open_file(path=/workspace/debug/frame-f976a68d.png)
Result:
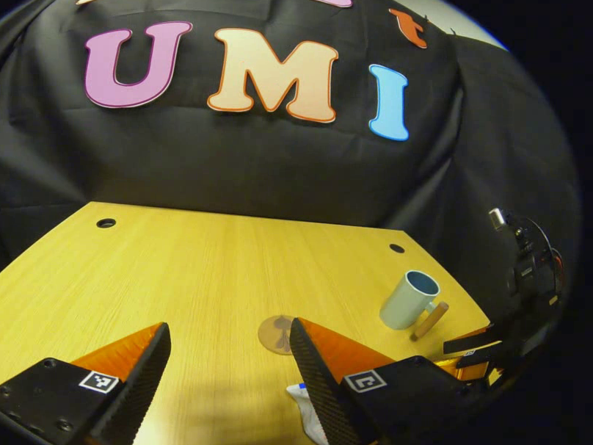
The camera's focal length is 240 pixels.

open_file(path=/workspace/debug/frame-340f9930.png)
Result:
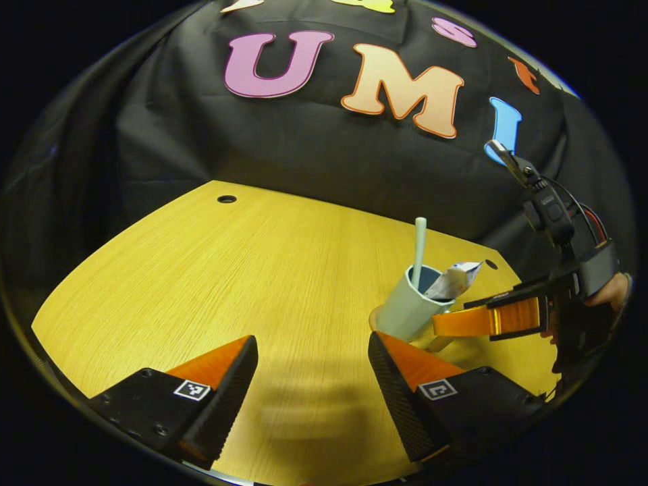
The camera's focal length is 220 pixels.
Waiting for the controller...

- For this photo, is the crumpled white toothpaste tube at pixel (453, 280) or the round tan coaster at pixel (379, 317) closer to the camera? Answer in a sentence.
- It's the crumpled white toothpaste tube.
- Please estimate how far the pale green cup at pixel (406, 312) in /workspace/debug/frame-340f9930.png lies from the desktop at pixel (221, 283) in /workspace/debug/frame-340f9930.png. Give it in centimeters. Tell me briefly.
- Estimated: 26.3 centimetres.
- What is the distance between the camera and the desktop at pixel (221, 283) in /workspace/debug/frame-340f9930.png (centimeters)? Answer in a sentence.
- It's about 29.3 centimetres away.
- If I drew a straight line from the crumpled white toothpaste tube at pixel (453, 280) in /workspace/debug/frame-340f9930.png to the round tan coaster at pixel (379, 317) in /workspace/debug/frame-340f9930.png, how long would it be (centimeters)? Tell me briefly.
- Just about 13.5 centimetres.
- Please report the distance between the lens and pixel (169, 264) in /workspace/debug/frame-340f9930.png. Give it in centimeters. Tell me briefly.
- Close to 28.9 centimetres.
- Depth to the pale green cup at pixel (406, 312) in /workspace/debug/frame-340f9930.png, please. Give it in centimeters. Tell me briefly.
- 23.8 centimetres, roughly.
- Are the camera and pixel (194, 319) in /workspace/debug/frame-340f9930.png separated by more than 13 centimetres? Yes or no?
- Yes.
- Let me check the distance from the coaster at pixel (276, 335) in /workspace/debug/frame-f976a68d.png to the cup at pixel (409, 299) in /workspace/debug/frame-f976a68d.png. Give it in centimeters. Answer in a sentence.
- My estimate is 22.6 centimetres.
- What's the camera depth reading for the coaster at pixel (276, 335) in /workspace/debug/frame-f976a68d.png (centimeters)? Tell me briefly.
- About 31.0 centimetres.
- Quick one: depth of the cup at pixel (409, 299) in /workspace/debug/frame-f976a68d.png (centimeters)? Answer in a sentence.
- I'd estimate 34.5 centimetres.
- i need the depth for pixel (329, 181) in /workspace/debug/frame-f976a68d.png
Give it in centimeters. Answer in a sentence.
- Pixel (329, 181) in /workspace/debug/frame-f976a68d.png sits about 68.1 centimetres away.
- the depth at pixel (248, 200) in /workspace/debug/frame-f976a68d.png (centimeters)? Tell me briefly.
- 64.5 centimetres, roughly.
